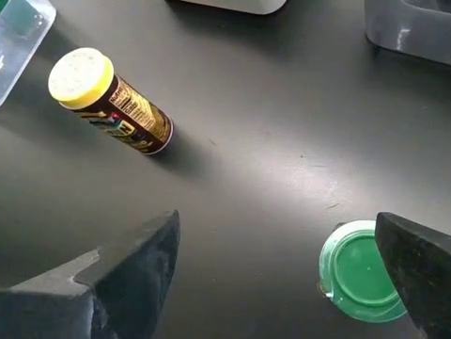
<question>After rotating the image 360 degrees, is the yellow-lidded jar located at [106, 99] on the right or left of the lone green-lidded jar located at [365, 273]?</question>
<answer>Left</answer>
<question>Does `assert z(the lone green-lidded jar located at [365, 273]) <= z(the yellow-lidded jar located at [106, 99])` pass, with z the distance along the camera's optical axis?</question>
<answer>Yes</answer>
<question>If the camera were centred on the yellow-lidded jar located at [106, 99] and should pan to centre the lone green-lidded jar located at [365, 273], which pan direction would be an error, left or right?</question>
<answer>Left</answer>
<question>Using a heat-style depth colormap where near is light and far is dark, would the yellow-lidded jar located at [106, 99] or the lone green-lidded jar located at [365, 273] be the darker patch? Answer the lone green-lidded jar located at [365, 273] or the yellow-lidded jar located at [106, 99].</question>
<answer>The yellow-lidded jar</answer>
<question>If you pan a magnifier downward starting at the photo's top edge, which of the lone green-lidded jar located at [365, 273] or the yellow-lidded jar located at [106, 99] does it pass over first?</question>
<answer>The yellow-lidded jar</answer>
